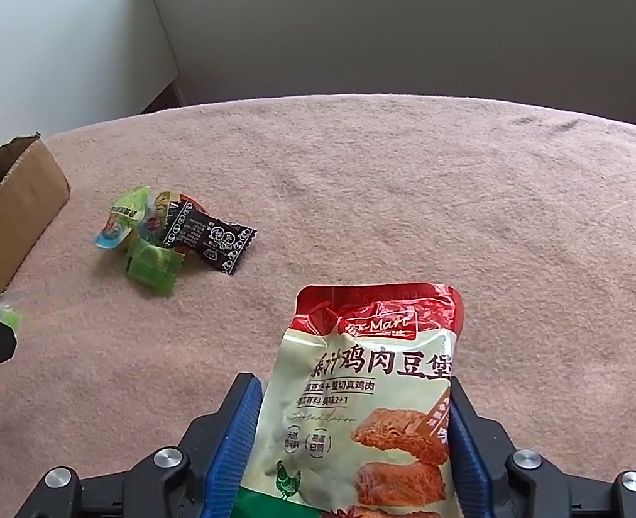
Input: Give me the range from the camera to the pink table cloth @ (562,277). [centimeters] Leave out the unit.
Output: 16.1
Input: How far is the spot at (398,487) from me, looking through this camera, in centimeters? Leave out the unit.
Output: 8.3
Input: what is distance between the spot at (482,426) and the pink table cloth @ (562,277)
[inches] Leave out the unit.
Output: 4.4
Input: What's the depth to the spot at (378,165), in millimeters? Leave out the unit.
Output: 231
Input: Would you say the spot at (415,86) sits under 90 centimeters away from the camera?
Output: yep
